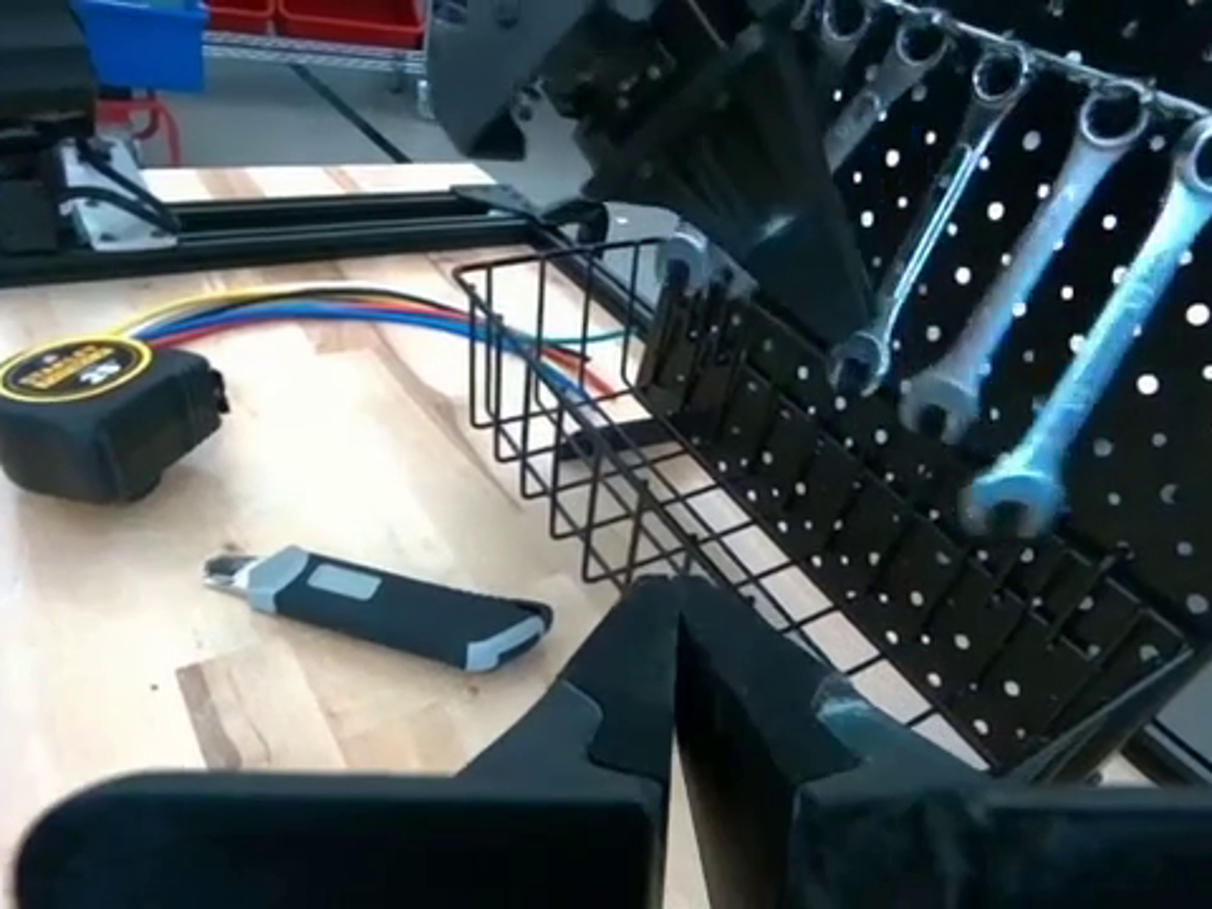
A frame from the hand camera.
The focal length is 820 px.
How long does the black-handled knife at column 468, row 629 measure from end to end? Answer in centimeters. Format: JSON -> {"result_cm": 15.1}
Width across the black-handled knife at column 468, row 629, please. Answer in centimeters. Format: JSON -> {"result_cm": 3.0}
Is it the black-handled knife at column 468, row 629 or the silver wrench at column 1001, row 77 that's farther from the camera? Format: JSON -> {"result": "black-handled knife"}
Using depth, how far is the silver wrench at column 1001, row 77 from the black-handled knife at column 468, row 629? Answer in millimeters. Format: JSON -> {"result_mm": 289}
